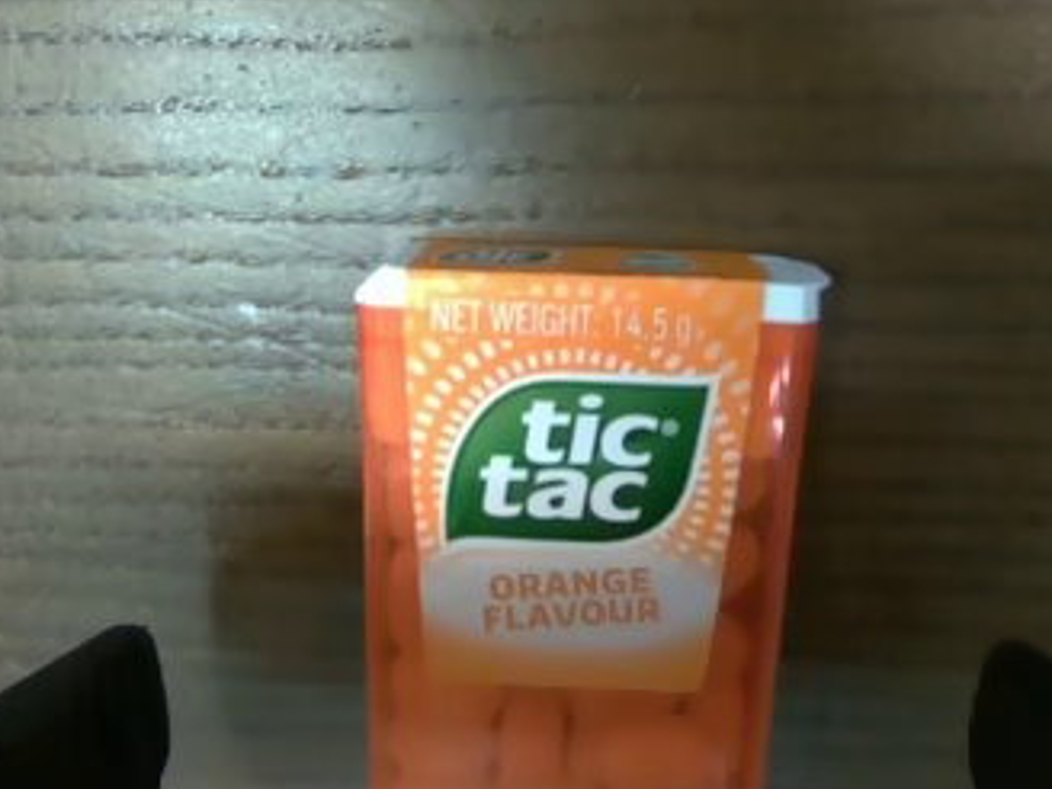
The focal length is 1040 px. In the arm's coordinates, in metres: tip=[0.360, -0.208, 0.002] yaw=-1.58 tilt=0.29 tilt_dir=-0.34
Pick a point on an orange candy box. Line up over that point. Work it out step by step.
Orange candy box: pixel (575, 607)
Spot straight below the gripper: (548, 704)
Offset right in the image: about 0.002 m
Offset up in the image: about 0.014 m
Image right, in the arm's axes = (cos(yaw), sin(yaw)) = (cos(-1.58), sin(-1.58)) = (-0.009, -1.000)
Image up, in the arm's axes = (-sin(yaw), cos(yaw)) = (1.000, -0.009)
Move = offset right * image right + offset up * image up = 0.002 * (-0.009, -1.000) + 0.014 * (1.000, -0.009) = (0.014, -0.002) m
Goal = tip + move = (0.360, -0.208) + (0.014, -0.002) = (0.374, -0.210) m
Length of the move = sqrt(0.014^2 + (-0.002)^2) = 0.014 m
Lined up already (within 0.02 m)? 0.014 < 0.02, so yes
